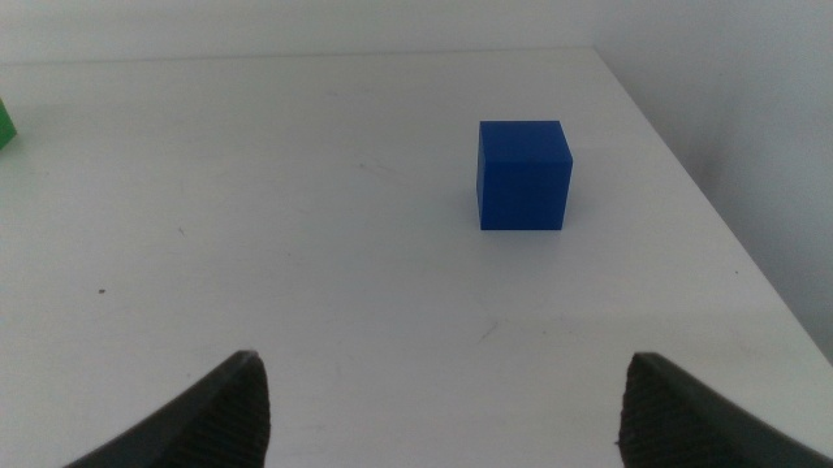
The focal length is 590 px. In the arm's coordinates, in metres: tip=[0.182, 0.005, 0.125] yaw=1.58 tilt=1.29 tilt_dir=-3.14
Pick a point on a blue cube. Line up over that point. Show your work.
Blue cube: pixel (525, 157)
Spot straight below the gripper: below the image
Offset right in the image ≈ 0.057 m
Offset up in the image ≈ 0.225 m
Image right, in the arm's axes = (cos(yaw), sin(yaw)) = (cos(1.58), sin(1.58)) = (-0.009, 1.000)
Image up, in the arm's axes = (-sin(yaw), cos(yaw)) = (-1.000, -0.009)
Move = offset right * image right + offset up * image up = 0.057 * (-0.009, 1.000) + 0.225 * (-1.000, -0.009) = (-0.226, 0.055) m
Goal = tip + move = (0.182, 0.005) + (-0.226, 0.055) = (-0.044, 0.060) m
Length of the move = sqrt((-0.226)^2 + 0.055^2) = 0.233 m
Already lined up (within 0.02 m)? 0.233 >= 0.02, so no
